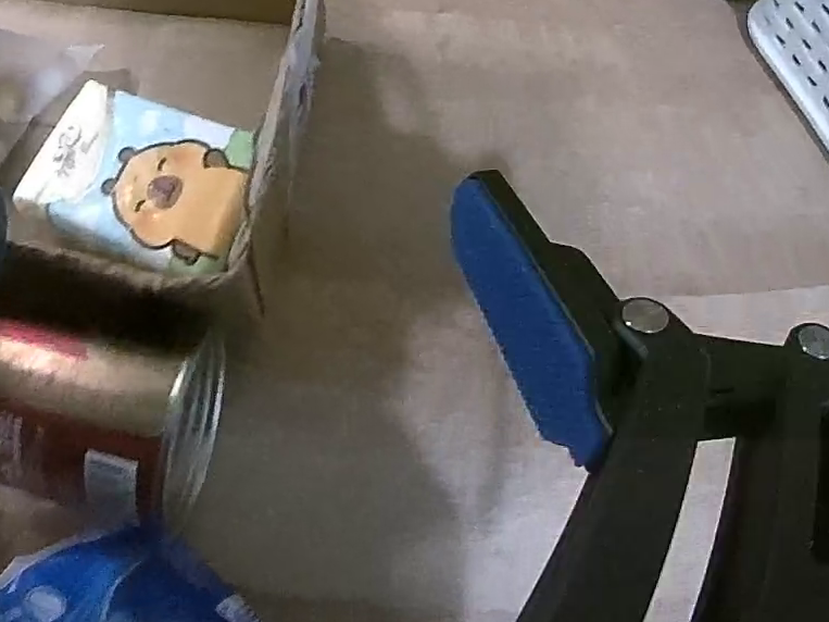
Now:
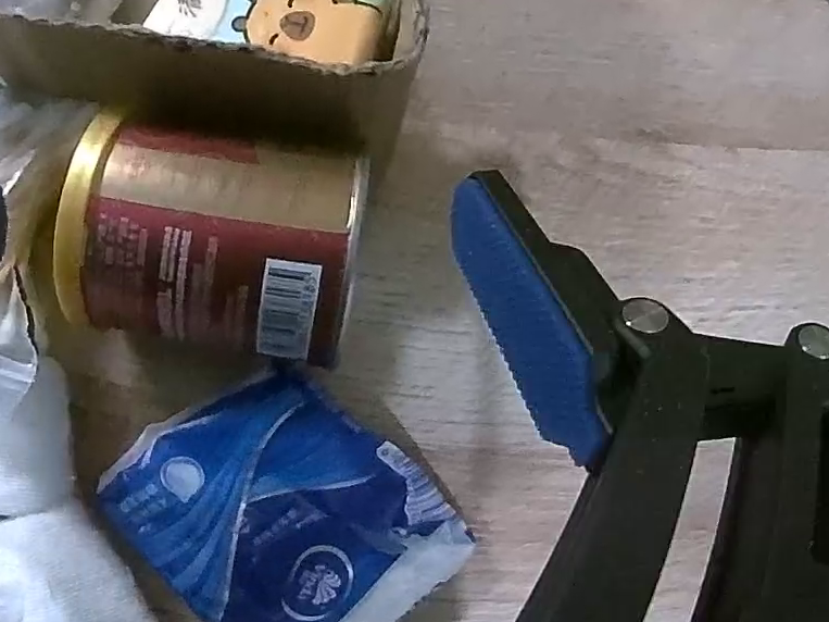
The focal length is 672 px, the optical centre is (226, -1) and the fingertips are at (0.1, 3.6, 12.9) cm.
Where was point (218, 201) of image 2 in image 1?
[46, 393]
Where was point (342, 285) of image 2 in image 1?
[157, 481]
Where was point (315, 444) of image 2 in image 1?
[160, 594]
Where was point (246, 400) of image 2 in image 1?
[99, 548]
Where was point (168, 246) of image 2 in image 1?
[3, 427]
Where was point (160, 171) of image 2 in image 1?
out of view
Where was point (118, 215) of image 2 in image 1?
out of view
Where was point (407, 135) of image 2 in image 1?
[284, 296]
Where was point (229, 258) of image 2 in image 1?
[54, 444]
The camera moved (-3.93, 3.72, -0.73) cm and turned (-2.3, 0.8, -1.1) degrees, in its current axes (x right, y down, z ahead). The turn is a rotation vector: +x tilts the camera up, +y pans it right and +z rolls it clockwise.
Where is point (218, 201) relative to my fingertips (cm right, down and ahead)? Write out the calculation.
Match in image 1: (46, 393)
Lens distortion: too large to triangulate
Depth: about 12.9 cm
Right of the camera = (x - centre x) * depth / focal length = (218 - 226) * 12.9 / 672 = -0.2 cm
Down from the camera = (y - centre y) * depth / focal length = (201 - (-1)) * 12.9 / 672 = 3.9 cm
From the fingertips = (right, down, depth) - fingertips = (-0.2, 3.9, 12.9) - (0.1, 3.6, 12.9) = (-0.3, 0.3, 0.0) cm
Between the fingers? yes
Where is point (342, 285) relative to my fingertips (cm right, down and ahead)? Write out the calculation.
Match in image 1: (157, 481)
Lens distortion: too large to triangulate
Depth: about 12.0 cm
Right of the camera: about 2.2 cm
Down from the camera: about 5.5 cm
From the fingertips = (right, down, depth) - fingertips = (2.2, 5.5, 12.0) - (0.1, 3.6, 12.9) = (2.1, 1.9, -0.9) cm
Between the fingers? maybe
